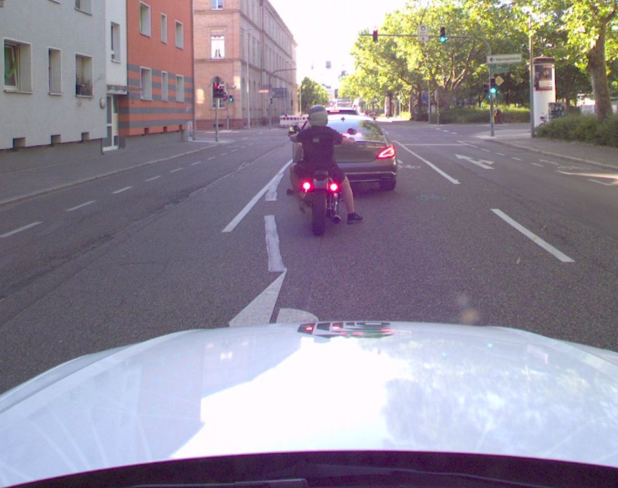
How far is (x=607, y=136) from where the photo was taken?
60.6ft

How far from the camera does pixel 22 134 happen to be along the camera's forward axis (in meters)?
15.1

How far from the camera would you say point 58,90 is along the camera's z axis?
1685 centimetres

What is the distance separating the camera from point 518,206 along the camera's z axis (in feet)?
28.8

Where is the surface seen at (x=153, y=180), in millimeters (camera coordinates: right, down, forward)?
(-3654, -1529, 13656)

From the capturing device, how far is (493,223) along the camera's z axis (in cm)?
749

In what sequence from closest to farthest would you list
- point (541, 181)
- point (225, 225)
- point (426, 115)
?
point (225, 225) < point (541, 181) < point (426, 115)

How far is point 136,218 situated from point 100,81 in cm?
1256

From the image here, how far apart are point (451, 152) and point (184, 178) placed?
1009 cm

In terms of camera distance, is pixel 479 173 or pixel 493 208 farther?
pixel 479 173

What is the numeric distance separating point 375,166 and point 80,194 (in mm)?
6130

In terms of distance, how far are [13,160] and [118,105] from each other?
24.8ft

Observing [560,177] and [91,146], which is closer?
[560,177]

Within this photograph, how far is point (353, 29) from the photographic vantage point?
70787 mm

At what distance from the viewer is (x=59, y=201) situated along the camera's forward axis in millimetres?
10889

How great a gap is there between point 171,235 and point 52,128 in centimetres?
1109

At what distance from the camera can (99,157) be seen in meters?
19.3

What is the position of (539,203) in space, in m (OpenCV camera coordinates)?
(3.72, -0.65, 9.05)

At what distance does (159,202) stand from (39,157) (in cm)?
798

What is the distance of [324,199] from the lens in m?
6.93

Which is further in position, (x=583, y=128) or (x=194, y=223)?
(x=583, y=128)

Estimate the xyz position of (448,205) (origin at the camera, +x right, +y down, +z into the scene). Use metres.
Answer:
(2.21, -0.61, 8.93)

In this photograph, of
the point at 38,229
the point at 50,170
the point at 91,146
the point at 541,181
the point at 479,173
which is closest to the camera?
the point at 38,229
